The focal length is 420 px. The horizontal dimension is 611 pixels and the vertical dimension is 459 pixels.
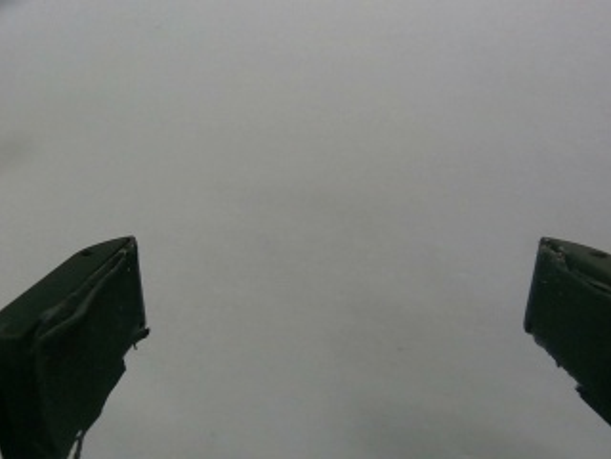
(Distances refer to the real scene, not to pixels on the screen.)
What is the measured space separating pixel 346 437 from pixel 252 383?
0.037m

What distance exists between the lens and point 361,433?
13.8 cm

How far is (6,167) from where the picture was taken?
23.5 centimetres

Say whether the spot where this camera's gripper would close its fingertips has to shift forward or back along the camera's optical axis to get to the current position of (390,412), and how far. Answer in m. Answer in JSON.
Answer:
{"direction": "forward", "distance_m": 0.029}

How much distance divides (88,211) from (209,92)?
0.106 m

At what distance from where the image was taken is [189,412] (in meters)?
0.145

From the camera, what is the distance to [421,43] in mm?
276

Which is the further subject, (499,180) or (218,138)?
(218,138)

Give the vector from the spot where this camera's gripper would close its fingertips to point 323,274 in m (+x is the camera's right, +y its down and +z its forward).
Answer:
(0.001, 0.012, 0.062)

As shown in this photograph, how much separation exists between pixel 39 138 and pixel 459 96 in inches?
9.93

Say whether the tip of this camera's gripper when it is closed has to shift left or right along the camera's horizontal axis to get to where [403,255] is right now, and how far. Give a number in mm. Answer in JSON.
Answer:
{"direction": "right", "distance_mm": 35}

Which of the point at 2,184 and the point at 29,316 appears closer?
the point at 29,316

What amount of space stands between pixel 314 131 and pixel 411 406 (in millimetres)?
148

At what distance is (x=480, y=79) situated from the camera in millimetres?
248

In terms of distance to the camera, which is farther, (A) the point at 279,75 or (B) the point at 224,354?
(A) the point at 279,75

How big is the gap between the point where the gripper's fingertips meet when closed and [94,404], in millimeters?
65

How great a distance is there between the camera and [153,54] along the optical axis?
29.8 cm

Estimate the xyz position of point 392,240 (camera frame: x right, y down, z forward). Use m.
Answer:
(0.038, 0.005, 0.183)

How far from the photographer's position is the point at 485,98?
0.237 meters

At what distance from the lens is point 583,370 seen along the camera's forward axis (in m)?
0.075

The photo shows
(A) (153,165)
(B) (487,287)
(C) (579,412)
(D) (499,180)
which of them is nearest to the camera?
(C) (579,412)

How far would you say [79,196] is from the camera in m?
0.215

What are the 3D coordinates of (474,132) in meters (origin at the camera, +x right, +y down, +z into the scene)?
(0.089, -0.051, 0.221)

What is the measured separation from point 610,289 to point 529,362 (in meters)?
0.091

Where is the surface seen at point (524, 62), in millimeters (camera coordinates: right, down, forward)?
(134, -103, 255)

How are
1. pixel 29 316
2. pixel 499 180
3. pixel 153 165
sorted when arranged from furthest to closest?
pixel 153 165, pixel 499 180, pixel 29 316

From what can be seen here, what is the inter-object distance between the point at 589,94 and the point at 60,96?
32.8 cm
